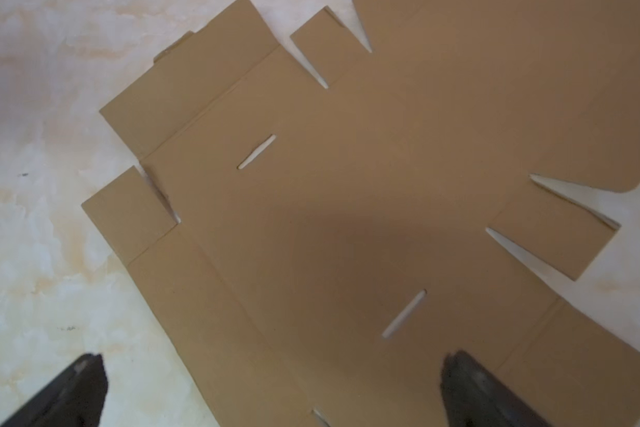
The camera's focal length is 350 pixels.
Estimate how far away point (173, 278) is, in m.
0.243
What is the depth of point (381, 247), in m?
0.233
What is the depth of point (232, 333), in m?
0.225
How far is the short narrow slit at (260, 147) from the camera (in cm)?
27.1
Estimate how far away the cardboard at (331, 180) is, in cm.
24.1
